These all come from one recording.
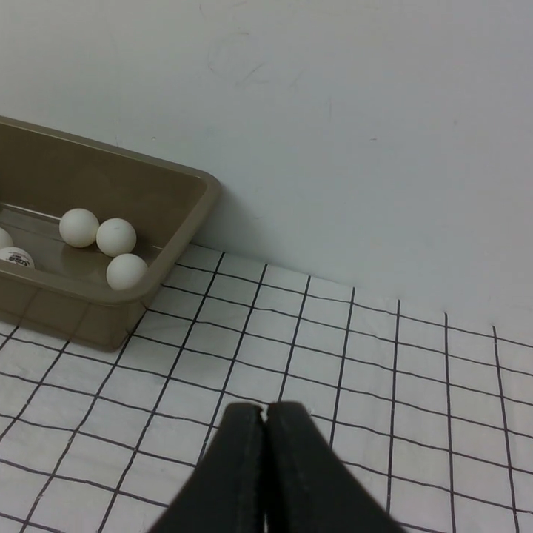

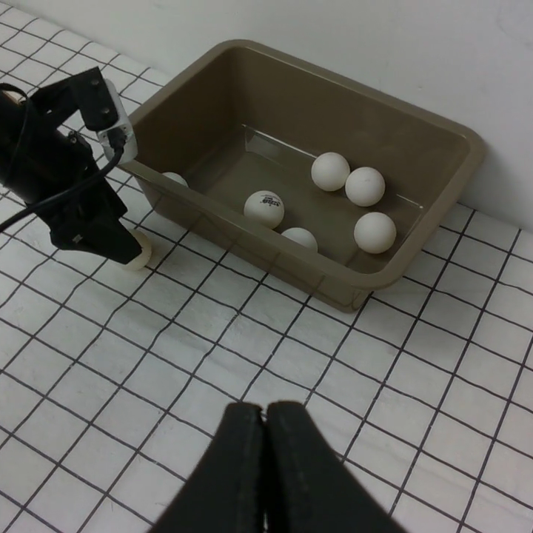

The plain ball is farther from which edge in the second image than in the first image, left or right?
Left
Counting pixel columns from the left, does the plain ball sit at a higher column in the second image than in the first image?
Yes
